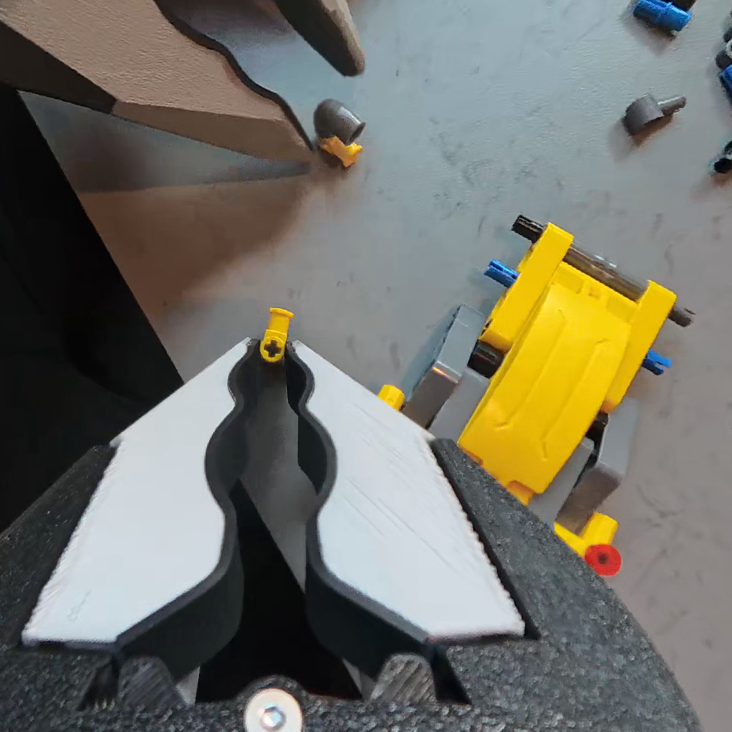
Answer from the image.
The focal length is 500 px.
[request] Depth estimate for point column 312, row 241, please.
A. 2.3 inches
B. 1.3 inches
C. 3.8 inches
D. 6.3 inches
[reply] D. 6.3 inches
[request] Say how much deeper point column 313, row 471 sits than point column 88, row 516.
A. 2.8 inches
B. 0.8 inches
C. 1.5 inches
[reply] C. 1.5 inches
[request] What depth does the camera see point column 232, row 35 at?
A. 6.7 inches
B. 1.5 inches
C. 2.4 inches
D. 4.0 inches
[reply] A. 6.7 inches
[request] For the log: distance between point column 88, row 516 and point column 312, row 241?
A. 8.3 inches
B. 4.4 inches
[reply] B. 4.4 inches
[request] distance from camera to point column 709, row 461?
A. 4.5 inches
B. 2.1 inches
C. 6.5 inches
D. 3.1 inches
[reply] C. 6.5 inches
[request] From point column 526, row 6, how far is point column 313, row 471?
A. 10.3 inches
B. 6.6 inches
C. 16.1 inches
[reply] B. 6.6 inches
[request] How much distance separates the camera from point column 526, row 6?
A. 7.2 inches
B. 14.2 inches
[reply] A. 7.2 inches
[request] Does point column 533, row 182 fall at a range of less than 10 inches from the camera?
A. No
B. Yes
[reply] B. Yes
